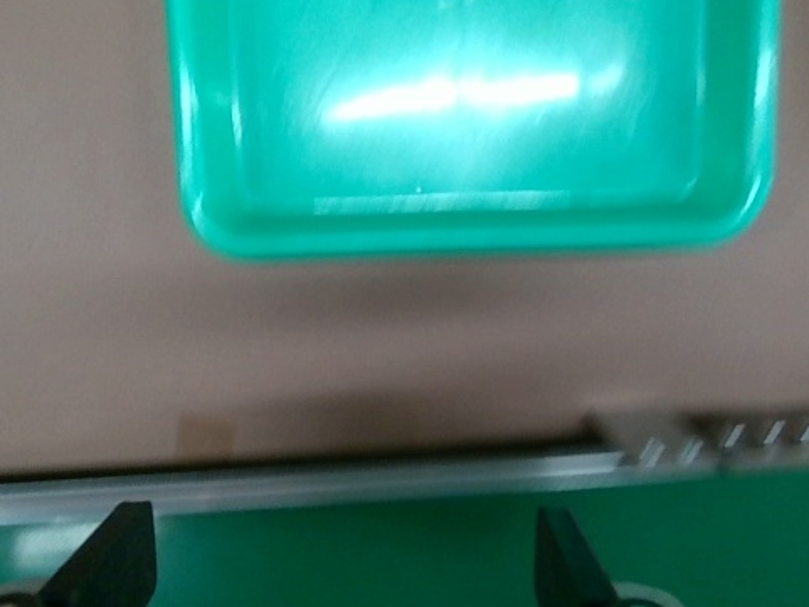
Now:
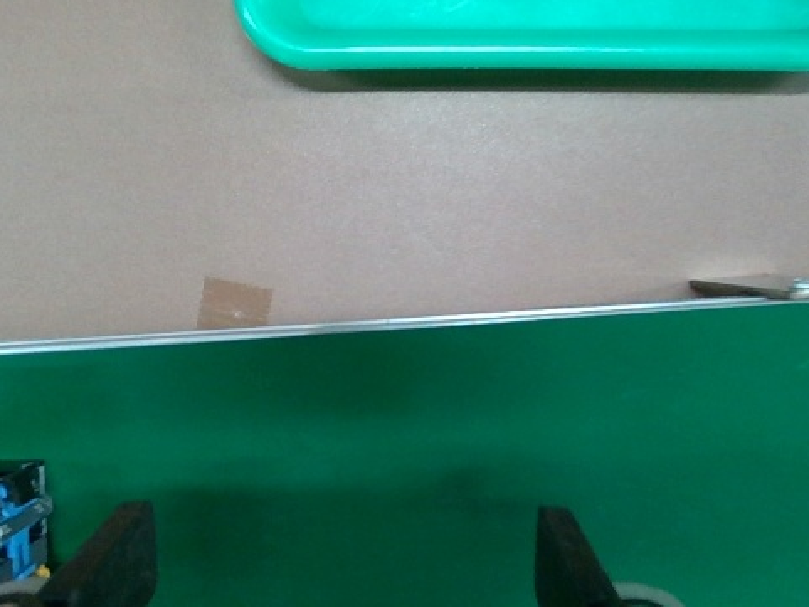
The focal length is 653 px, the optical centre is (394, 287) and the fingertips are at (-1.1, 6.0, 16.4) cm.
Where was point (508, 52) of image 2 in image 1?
[416, 242]
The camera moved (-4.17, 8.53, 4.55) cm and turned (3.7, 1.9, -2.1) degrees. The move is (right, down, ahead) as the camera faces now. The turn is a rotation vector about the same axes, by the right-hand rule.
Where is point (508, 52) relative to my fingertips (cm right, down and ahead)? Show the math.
In image 1: (416, 242)
Lens distortion: small
Without the rotation = (416, 242) rotated by (-3.7, -1.9, 2.1) degrees = (395, 285)
Disparity in y = 285 - 52 = 233 px
Pixels from centre = 285 - 287 = -2 px
Depth = (focal length × move down - pixels from centre × move ahead) / disparity = (653 × 8.53 - (-2) × 4.55) / 233 = (5570.09 - (-9.1)) / 233 = 5579.19 / 233 = 23.9 cm
Right of the camera = (x - centre x) × depth / focal length = (508 - 394) × 23.9 / 653 = 4.2 cm
Down from the camera = (y - centre y) × depth / focal length = (52 - 287) × 23.9 / 653 = -8.6 cm
Offset = (right, down, depth) - fingertips = (4.2, -8.6, 23.9) - (-1.1, 6.0, 16.4) = (5.3, -14.6, 7.5) cm
If I closed now, would that point be between the fingertips? no
